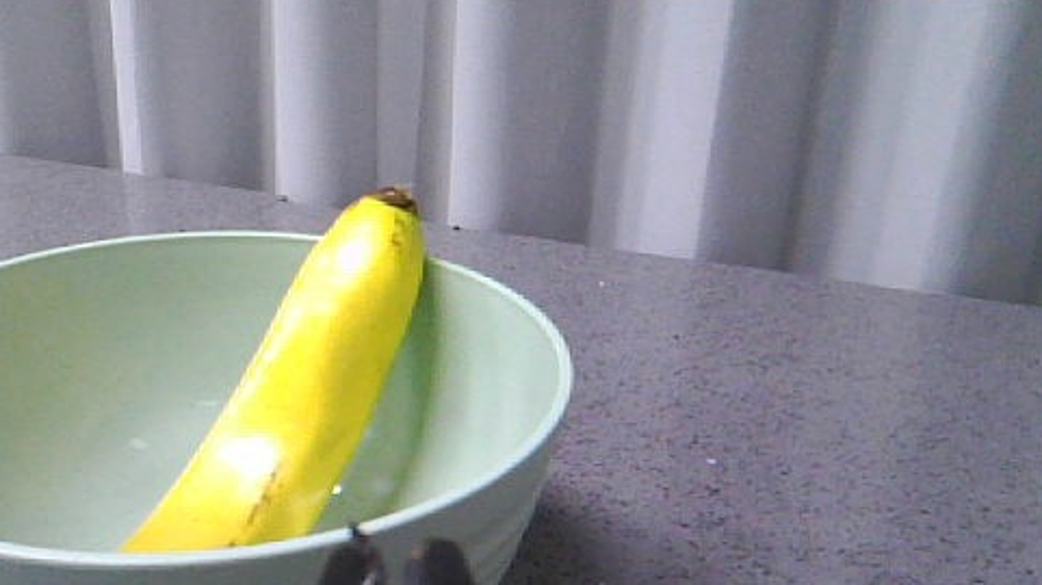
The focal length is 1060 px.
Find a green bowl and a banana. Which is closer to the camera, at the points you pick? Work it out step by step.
Green bowl: pixel (3, 425), depth ≈ 34.0 cm
Banana: pixel (263, 471), depth ≈ 30.7 cm
Comparison: 30.7 < 34.0
Closer: banana
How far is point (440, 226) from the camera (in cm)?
71.4
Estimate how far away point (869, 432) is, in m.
0.453
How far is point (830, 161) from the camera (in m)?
0.637
